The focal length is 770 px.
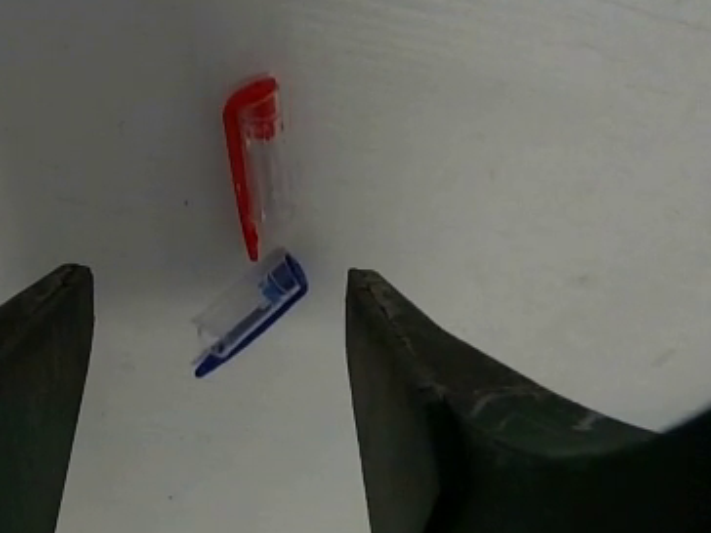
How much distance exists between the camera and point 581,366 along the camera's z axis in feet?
0.806

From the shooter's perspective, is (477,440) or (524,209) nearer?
(477,440)

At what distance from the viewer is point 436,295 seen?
0.710 feet

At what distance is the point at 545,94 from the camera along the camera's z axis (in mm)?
176

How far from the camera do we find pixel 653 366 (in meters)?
0.251

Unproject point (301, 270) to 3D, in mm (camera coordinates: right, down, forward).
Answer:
(-14, 1, 202)

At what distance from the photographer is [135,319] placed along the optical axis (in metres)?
0.207

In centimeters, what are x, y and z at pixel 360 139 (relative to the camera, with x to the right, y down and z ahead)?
(0.1, -2.9, 17.7)

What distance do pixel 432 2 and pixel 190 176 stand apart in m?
0.067

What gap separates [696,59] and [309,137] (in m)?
0.086

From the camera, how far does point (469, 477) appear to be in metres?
0.071

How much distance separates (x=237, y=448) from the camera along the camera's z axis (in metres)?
0.254

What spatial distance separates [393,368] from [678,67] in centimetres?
11.4

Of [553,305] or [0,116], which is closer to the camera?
[0,116]

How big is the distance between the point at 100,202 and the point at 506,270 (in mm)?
108

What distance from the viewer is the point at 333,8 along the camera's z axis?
0.153m

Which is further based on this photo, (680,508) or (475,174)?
(475,174)

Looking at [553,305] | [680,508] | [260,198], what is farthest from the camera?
[553,305]

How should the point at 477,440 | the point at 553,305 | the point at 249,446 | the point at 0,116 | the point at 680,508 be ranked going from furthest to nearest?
1. the point at 249,446
2. the point at 553,305
3. the point at 0,116
4. the point at 477,440
5. the point at 680,508

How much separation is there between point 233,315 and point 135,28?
0.088m

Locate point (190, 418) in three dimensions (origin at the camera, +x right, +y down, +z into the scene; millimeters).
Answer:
(-52, 48, 240)

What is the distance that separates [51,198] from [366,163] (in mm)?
75

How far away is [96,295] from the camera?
199 mm
